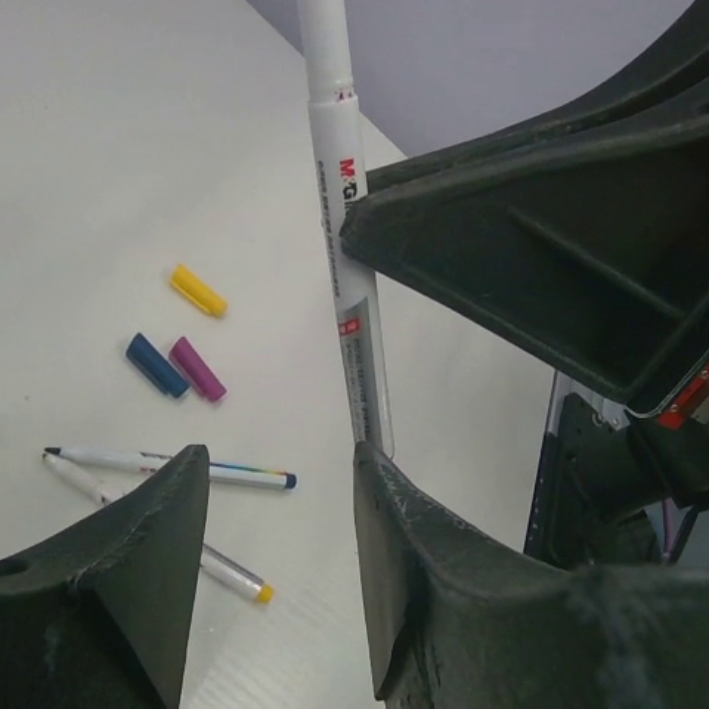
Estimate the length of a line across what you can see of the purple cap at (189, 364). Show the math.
True size ≈ 4.1 cm
Edges: (174, 344), (218, 400)
Apparent size = √((218 − 174)² + (400 − 344)²) = 71 px
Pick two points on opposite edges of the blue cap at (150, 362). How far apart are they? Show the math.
True size ≈ 4.0 cm
Edges: (131, 343), (182, 394)
Apparent size = √((182 − 131)² + (394 − 343)²) = 72 px
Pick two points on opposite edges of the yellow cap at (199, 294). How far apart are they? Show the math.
True size ≈ 4.0 cm
Edges: (173, 272), (223, 314)
Apparent size = √((223 − 173)² + (314 − 272)²) = 65 px
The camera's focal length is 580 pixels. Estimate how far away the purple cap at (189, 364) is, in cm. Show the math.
Depth = focal length × true size / apparent size = 580 × 4.1 / 71 = 33.5 cm
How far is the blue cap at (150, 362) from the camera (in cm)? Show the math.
Depth = focal length × true size / apparent size = 580 × 4.0 / 72 = 32.2 cm
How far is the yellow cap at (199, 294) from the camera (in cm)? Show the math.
Depth = focal length × true size / apparent size = 580 × 4.0 / 65 = 35.7 cm
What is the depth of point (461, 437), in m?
0.447
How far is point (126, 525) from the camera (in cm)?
9.3
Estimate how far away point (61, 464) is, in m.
0.266
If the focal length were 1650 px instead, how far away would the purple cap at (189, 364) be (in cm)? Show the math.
Depth = focal length × true size / apparent size = 1650 × 4.1 / 71 = 95.3 cm
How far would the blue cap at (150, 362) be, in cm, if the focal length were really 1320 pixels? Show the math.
Depth = focal length × true size / apparent size = 1320 × 4.0 / 72 = 73.3 cm
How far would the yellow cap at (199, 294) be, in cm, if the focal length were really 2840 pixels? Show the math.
Depth = focal length × true size / apparent size = 2840 × 4.0 / 65 = 174.8 cm
